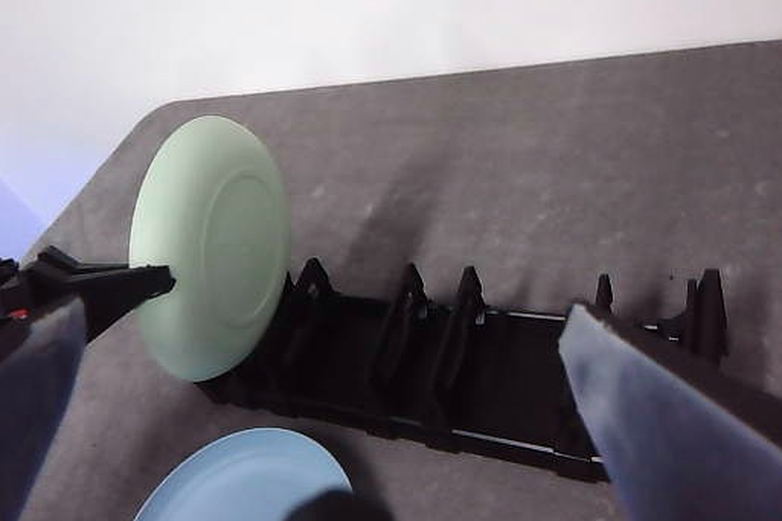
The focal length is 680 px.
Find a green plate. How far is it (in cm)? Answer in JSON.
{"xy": [211, 246], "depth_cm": 47.5}
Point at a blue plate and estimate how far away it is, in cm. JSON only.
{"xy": [241, 494], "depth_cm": 54.6}
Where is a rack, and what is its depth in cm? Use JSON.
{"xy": [438, 367], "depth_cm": 46.7}
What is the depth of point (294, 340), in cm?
59.0
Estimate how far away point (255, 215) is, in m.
0.512
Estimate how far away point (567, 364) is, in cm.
13.0
